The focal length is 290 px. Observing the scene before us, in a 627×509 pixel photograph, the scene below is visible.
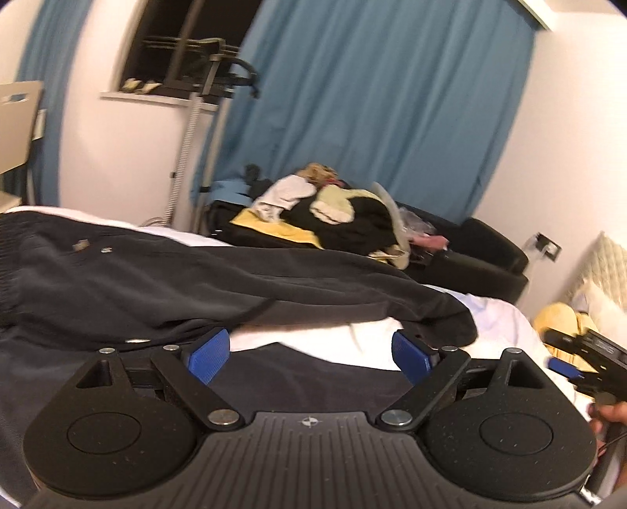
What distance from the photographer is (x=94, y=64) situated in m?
0.974

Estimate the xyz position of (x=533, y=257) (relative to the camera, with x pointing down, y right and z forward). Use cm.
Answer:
(-2.5, 122.9, 125.8)

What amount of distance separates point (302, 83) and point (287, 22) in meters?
0.344

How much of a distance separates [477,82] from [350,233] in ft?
4.254

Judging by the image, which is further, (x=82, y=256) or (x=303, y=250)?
(x=303, y=250)

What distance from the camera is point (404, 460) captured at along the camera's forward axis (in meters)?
0.047

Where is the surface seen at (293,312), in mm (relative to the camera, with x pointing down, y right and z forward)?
(76, -24, 440)

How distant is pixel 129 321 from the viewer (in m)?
0.294

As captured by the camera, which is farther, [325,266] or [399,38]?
[399,38]

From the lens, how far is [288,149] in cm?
141.5

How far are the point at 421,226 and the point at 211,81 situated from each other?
1.292 meters

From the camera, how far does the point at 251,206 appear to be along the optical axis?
4.078 ft

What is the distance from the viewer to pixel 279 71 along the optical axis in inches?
46.88

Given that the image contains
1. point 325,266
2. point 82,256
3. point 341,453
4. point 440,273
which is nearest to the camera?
point 341,453

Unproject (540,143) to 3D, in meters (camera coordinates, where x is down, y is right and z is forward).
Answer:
(-0.711, 1.383, 1.233)

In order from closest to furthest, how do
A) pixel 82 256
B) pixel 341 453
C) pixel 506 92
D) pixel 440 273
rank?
1. pixel 341 453
2. pixel 82 256
3. pixel 440 273
4. pixel 506 92

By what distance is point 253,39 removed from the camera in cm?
102.0

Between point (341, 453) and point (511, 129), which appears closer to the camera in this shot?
point (341, 453)

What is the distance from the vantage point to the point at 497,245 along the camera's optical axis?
4.700 ft

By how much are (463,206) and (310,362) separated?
5.931 ft

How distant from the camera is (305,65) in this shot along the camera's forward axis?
1.201m

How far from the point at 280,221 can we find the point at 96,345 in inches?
37.22

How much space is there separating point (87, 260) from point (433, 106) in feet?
5.487
